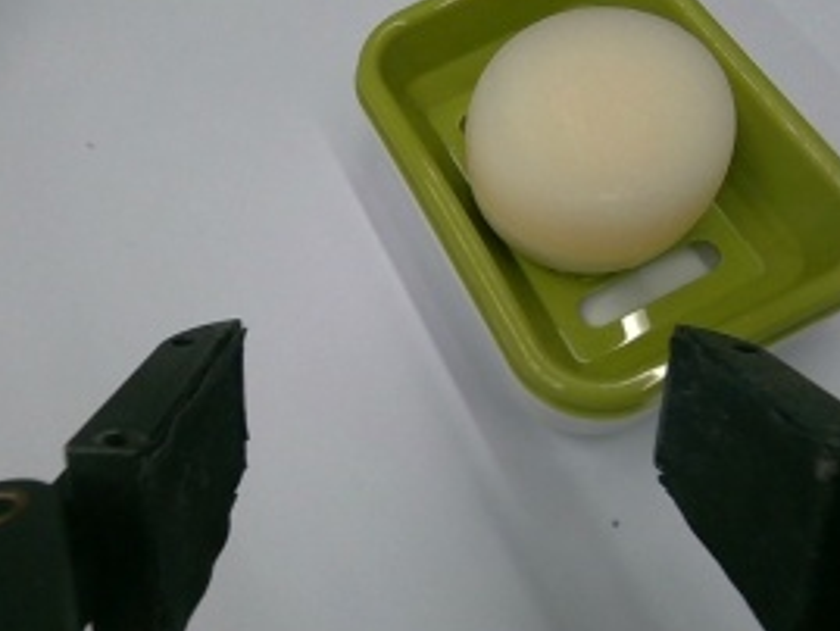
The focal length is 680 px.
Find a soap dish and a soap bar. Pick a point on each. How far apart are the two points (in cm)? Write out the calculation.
Soap dish: at (835, 238), depth ≈ 16.4 cm
Soap bar: at (601, 139), depth ≈ 16.2 cm
Gap across the image ≈ 6.2 cm
Depth gap = 16.4 − 16.2 = 0.2 cm
Straight-line distance = √(gap across the image² + depth gap²) = √(6.2² + 0.2²) = 6.2 cm
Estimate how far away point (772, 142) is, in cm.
17.3
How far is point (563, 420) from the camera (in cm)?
18.5
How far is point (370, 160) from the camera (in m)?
0.224
